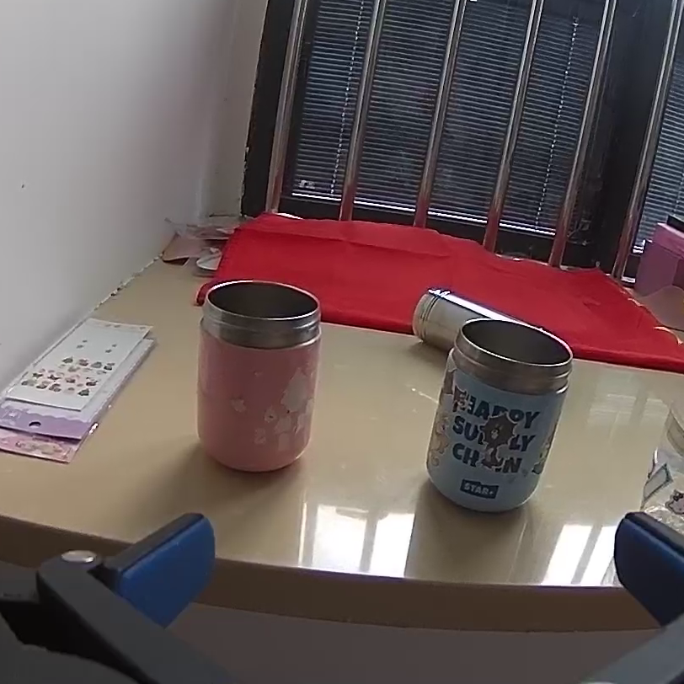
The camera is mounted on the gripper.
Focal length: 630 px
(1) If a scanner read the photo column by column starting from the right, which would it reach first: the pink cup located at <257, 377> or the blue cartoon cup located at <499, 415>?
Solution: The blue cartoon cup
(2) In the camera image, is it false that the blue cartoon cup located at <499, 415> isn't on the pink cup located at <257, 377>'s right?
Solution: Yes
